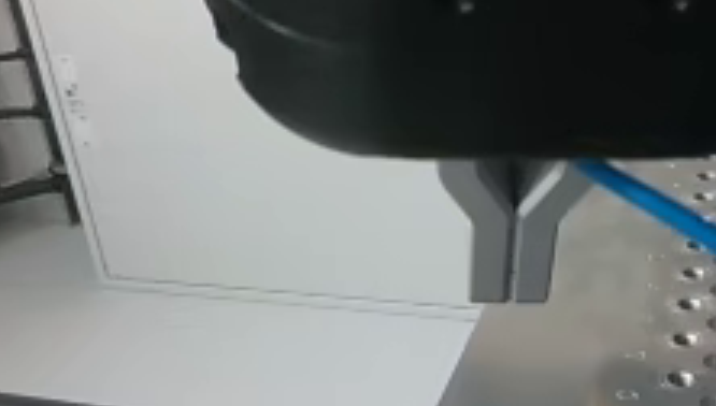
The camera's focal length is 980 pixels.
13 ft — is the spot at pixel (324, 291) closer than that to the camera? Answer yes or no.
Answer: Yes.
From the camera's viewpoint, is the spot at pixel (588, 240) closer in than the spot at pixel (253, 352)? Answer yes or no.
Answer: Yes.
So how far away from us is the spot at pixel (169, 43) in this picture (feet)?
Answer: 5
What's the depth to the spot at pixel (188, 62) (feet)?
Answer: 5
